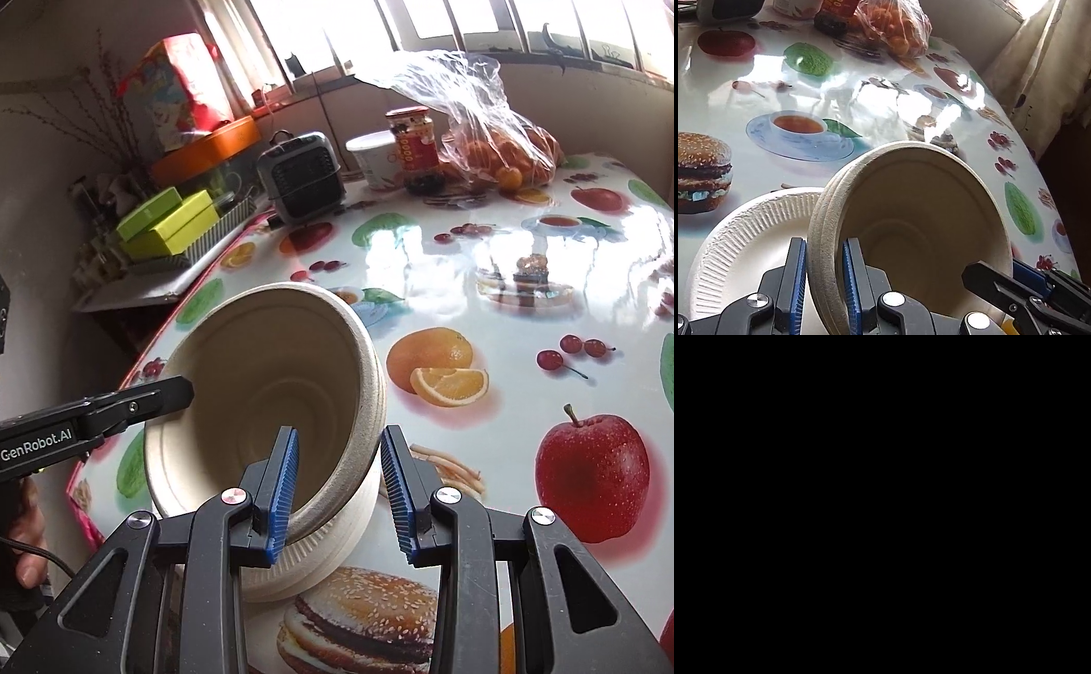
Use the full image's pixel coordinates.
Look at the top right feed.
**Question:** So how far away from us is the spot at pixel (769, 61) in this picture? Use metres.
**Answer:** Roughly 0.316 m from the viewpoint.

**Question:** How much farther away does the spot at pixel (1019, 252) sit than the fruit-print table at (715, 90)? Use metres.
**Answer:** The spot at pixel (1019, 252) sits 0.087 m further back.

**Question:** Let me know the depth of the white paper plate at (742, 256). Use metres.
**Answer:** Approximately 0.155 m.

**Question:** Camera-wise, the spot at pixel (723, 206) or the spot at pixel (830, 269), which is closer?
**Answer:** The spot at pixel (830, 269) is the nearer one.

